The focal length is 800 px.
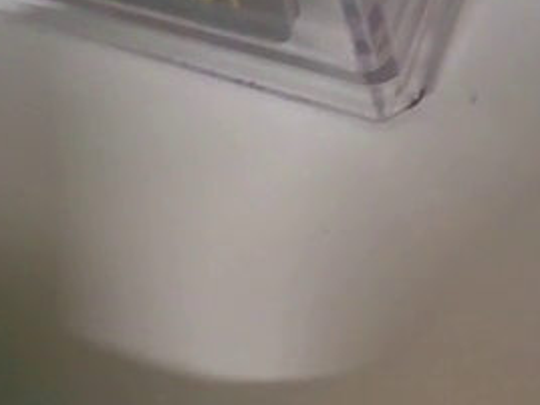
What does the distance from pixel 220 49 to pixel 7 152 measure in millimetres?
39

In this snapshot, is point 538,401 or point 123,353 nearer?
point 538,401

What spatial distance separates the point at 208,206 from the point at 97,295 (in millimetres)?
23

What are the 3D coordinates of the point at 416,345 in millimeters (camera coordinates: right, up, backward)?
(18, -18, -101)

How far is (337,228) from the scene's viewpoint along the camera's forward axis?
105 millimetres

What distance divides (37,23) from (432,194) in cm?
6.4

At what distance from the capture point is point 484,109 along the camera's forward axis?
98 millimetres

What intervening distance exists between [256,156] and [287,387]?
0.03m

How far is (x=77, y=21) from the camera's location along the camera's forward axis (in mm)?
119

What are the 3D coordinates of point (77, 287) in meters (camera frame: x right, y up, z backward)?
(-0.030, -0.013, -0.120)

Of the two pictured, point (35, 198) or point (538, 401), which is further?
point (35, 198)

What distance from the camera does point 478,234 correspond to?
0.322 feet

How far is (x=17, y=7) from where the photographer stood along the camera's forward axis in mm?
123

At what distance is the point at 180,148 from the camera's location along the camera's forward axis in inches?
4.44

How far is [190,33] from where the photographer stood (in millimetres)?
110

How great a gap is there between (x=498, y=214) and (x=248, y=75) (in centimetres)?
3.7

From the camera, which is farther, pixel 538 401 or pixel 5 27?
pixel 5 27

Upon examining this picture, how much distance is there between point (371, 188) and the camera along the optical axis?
103 millimetres

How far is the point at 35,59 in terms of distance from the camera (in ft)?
0.40

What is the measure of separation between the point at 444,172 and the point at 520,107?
0.01 metres

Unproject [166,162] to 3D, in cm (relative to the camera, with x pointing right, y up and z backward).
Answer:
(-1.5, 0.6, -11.4)
